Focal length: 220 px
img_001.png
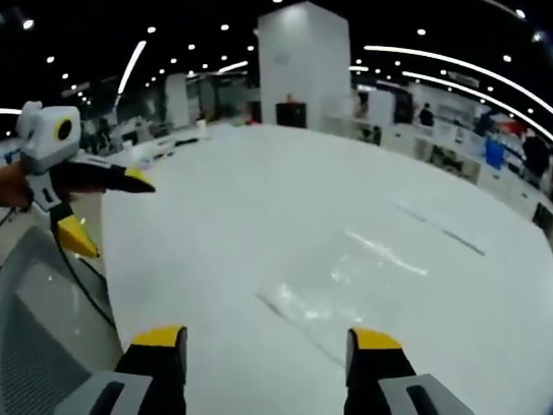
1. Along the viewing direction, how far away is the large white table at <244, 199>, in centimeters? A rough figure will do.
57 centimetres
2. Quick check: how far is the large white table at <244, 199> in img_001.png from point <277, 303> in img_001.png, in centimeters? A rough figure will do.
35 centimetres
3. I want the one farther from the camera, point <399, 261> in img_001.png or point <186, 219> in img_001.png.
point <186, 219> in img_001.png
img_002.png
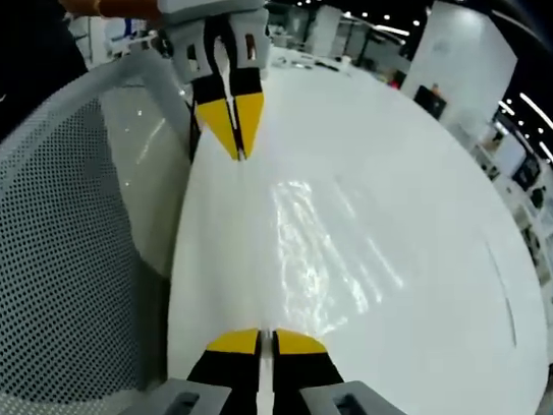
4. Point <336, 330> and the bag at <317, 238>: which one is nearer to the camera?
point <336, 330>
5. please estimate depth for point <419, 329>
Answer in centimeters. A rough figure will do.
17 centimetres
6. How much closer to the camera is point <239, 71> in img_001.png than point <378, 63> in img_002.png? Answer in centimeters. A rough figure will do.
93 centimetres
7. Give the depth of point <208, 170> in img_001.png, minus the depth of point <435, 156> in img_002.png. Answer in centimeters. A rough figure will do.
37 centimetres
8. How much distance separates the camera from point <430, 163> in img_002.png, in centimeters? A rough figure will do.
44 centimetres
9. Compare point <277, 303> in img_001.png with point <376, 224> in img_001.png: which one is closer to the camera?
point <277, 303> in img_001.png
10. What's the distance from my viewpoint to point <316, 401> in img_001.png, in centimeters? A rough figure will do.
15 centimetres
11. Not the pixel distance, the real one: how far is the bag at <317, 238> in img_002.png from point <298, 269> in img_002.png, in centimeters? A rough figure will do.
4 centimetres
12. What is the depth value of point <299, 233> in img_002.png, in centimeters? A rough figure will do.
22 centimetres
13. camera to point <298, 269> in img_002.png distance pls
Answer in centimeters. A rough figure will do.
19 centimetres
